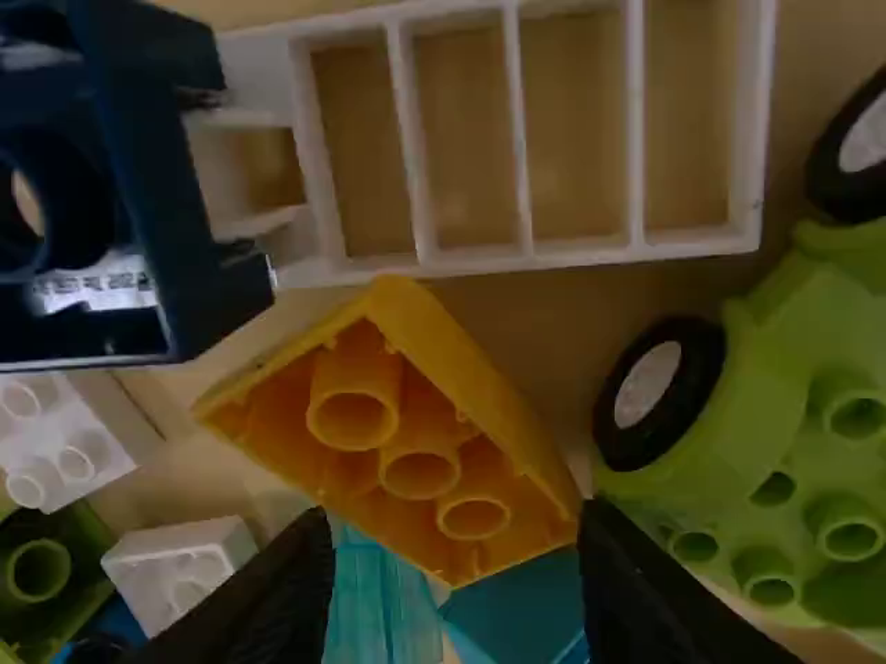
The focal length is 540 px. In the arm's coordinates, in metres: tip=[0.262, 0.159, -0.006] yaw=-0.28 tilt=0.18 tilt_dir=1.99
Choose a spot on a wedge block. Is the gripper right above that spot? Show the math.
Wedge block: at (476, 382)
Where the gripper would land: (457, 533)
Gap right in the picture: about 0.004 m
Gap up in the picture: about 0.030 m
Picture right, in the arm's axes = (cos(yaw), sin(yaw)) = (cos(-0.28), sin(-0.28)) = (0.961, -0.276)
Picture up, in the arm's axes = (-sin(yaw), cos(yaw)) = (0.276, 0.961)
Move = gap right * picture right + gap up * picture up = 0.004 * (0.961, -0.276) + 0.030 * (0.276, 0.961) = (0.012, 0.028) m
Goal = tip + move = (0.262, 0.159) + (0.012, 0.028) = (0.274, 0.187) m
Length of the move = sqrt(0.012^2 + 0.028^2) = 0.030 m
Lined up (within 0.02 m)? 0.030 >= 0.02, so no
